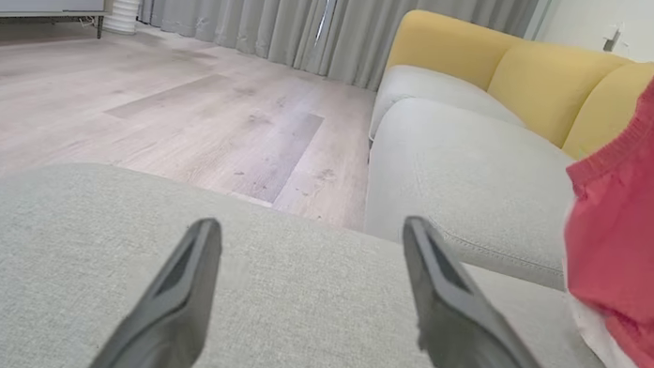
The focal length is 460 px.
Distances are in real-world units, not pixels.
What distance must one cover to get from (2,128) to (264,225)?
1254 millimetres

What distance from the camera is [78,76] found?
194.7cm

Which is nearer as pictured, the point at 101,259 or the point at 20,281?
the point at 20,281

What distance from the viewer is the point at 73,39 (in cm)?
253.8

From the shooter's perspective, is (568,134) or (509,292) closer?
(509,292)

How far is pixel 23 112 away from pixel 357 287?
59.15 inches

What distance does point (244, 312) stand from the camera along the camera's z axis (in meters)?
0.293

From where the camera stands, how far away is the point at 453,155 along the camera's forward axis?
935 mm

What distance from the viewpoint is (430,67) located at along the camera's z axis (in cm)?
279.6

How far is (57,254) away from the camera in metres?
0.303

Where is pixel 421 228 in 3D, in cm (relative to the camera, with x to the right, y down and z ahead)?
(2.1, 1.0, 10.2)

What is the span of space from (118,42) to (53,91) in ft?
4.060

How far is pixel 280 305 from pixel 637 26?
7.426ft

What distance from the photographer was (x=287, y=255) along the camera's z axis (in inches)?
14.83

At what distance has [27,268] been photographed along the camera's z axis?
28.4cm

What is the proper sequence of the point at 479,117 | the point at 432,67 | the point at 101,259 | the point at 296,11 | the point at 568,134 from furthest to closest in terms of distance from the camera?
the point at 296,11 → the point at 432,67 → the point at 568,134 → the point at 479,117 → the point at 101,259

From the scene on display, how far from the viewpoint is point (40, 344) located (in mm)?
232

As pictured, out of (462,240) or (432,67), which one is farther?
(432,67)

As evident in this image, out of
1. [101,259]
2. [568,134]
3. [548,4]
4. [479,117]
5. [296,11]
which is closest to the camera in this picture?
[101,259]

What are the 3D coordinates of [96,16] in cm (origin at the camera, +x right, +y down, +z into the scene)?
(-135.2, -98.4, 264.5)

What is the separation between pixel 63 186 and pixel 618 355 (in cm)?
46.6

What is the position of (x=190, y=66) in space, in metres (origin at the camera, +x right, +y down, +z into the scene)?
(-0.814, -0.706, 2.739)

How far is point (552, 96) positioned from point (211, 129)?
1326 millimetres
